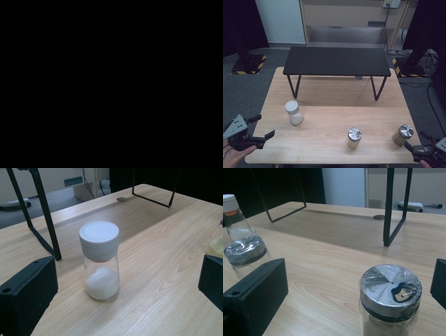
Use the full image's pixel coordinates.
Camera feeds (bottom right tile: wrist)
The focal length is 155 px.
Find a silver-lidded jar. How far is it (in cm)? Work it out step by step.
Pixel: (390, 302)
Opposite edges: (359, 301), (420, 301)
Span in the image = 420 − 359 = 61 px
Real span ≈ 5.0 cm
Distance = focal length × real span ÷ span in the image = 155 × 5.0 ÷ 61 = 12.7 cm
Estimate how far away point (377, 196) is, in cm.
182.5
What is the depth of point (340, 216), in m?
0.668
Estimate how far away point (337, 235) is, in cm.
51.9
